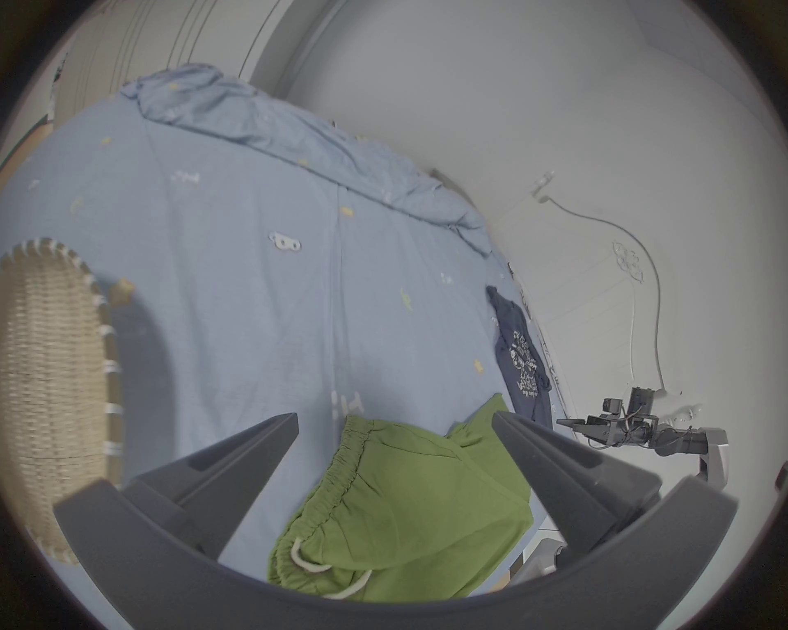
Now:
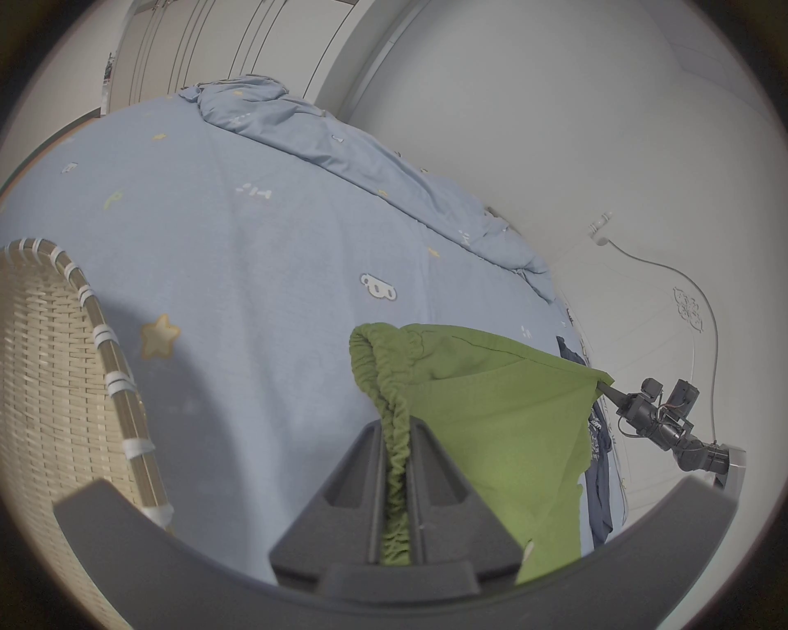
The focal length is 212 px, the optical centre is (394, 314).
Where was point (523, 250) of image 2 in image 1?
[454, 207]
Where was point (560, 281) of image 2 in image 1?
[503, 238]
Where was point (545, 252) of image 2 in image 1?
[490, 212]
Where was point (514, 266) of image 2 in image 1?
[445, 222]
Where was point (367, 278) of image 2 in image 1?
[275, 235]
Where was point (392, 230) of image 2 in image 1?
[306, 194]
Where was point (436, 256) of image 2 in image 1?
[350, 214]
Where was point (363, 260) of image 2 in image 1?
[273, 221]
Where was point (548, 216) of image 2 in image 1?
[494, 178]
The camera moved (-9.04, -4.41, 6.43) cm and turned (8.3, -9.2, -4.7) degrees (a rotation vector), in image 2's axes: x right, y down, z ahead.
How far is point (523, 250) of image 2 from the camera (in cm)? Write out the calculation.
Match in image 1: (454, 207)
Lens distortion: too large to triangulate
Depth ≈ 69.5 cm
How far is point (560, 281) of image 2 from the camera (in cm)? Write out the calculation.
Match in image 1: (503, 238)
Lens distortion: too large to triangulate
Depth ≈ 106.4 cm
